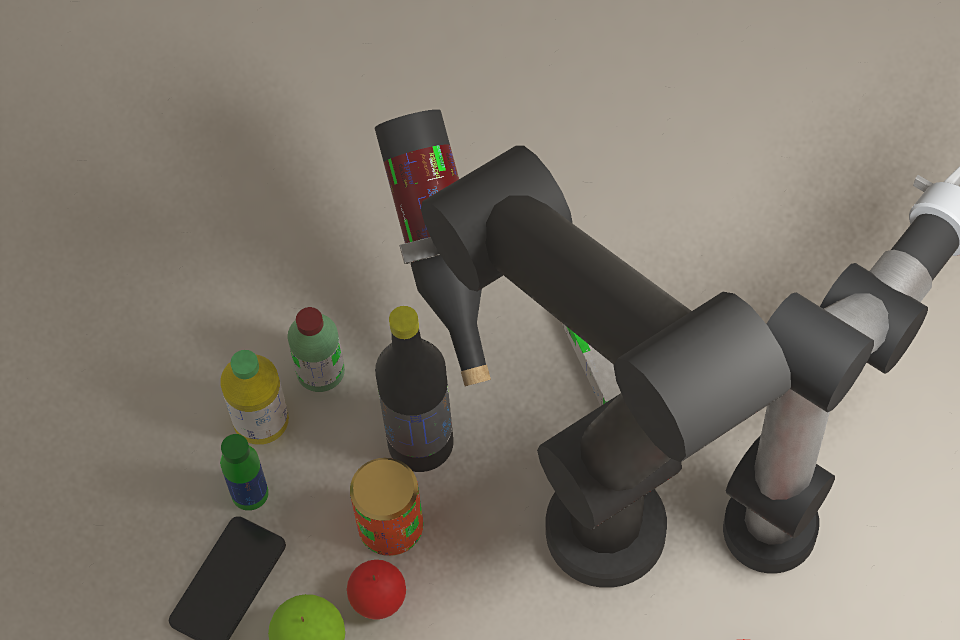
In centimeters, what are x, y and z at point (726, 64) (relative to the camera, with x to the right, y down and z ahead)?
(31.1, -32.2, 264.3)

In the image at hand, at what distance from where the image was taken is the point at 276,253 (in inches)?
99.81

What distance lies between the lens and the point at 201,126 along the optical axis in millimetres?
2625

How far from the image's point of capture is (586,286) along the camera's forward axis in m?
1.870

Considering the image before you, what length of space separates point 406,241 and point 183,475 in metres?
0.384

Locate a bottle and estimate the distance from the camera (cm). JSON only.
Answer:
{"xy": [316, 350], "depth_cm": 236.3}

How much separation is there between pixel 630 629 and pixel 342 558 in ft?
1.085

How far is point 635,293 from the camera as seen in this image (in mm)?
1834

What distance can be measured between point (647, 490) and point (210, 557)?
51.7 centimetres

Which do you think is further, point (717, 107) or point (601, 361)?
point (717, 107)

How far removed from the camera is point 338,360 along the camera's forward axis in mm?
2410

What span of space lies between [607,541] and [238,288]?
565mm

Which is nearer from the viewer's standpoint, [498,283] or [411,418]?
[411,418]

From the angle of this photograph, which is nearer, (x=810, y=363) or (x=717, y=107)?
(x=810, y=363)

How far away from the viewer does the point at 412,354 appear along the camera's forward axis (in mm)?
2185

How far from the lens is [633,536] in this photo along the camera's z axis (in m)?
2.293

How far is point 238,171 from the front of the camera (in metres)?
2.592

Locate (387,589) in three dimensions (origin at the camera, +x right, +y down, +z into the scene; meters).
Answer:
(-0.100, 0.291, 2.268)
